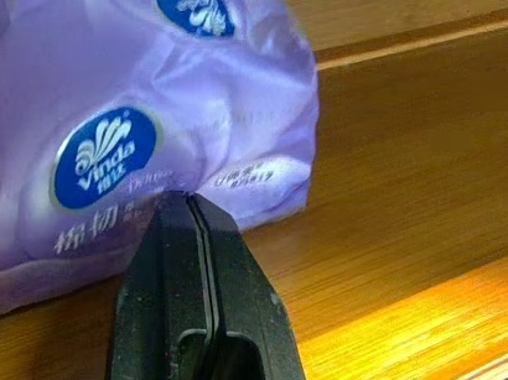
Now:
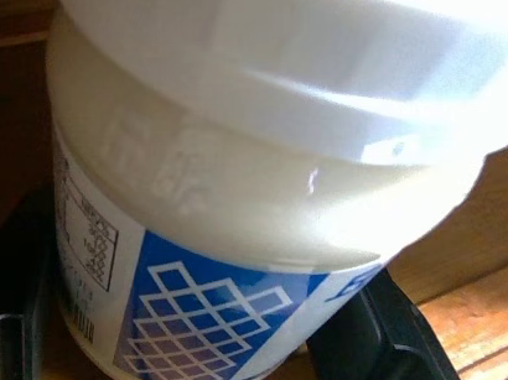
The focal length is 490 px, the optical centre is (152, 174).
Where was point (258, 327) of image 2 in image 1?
out of view
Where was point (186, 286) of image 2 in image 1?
out of view
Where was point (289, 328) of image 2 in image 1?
out of view
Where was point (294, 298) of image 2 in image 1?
out of view
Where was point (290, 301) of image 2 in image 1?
out of view
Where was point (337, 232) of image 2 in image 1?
out of view
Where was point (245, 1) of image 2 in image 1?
out of view
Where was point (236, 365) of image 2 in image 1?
out of view
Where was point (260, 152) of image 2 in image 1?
out of view
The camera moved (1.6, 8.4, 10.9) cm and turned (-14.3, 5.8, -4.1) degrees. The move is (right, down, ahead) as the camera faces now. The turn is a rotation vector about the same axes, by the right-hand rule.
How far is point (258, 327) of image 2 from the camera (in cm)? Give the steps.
Same point in image 1: out of view, so can't triangulate
Depth by eye ≈ 6.7 cm
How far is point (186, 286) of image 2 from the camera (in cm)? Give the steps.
Same point in image 1: out of view, so can't triangulate
Depth by eye ≈ 6.2 cm
